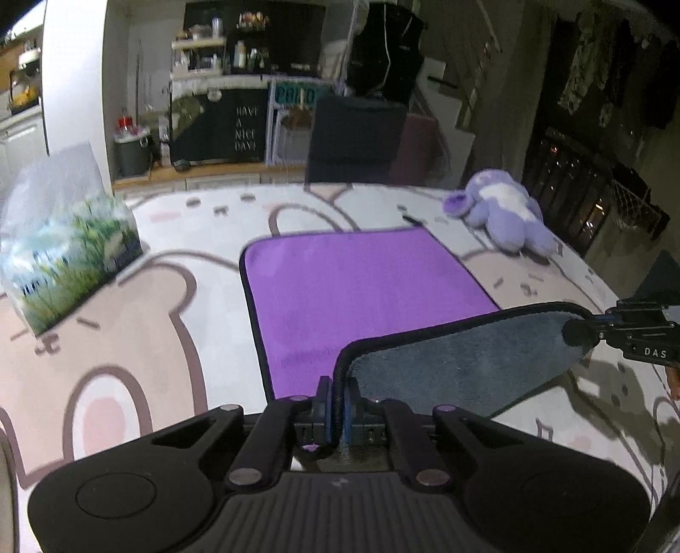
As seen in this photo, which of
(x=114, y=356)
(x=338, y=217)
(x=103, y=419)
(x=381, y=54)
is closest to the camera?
(x=103, y=419)

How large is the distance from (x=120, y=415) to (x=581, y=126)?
3.26m

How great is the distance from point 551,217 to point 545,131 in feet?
2.78

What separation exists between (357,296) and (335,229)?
0.14 metres

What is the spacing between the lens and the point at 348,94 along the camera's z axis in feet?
5.33

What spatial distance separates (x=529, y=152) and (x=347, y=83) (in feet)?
6.54

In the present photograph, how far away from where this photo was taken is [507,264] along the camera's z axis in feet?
1.52

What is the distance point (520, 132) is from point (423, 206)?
2721 mm

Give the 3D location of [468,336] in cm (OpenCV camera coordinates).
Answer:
(8.5, 1.7, 19.6)

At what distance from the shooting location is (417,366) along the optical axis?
0.616 ft

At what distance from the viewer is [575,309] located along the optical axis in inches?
8.43

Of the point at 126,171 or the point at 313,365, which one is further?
the point at 126,171

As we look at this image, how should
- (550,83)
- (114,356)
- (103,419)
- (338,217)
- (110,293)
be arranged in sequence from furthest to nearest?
(550,83) > (338,217) > (110,293) > (114,356) > (103,419)

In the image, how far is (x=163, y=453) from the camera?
2.50 inches

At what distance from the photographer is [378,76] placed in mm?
1555

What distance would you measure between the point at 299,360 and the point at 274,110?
1.88 metres

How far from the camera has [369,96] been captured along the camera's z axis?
5.442ft

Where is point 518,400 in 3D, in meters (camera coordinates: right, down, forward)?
(0.182, 0.090, 0.276)

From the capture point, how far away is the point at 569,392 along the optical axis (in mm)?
292

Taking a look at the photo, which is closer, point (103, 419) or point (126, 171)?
point (103, 419)

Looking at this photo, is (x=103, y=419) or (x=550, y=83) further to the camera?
(x=550, y=83)

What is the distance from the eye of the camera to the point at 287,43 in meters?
1.58

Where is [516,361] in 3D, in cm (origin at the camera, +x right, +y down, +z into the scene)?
(14.2, 4.0, 22.3)
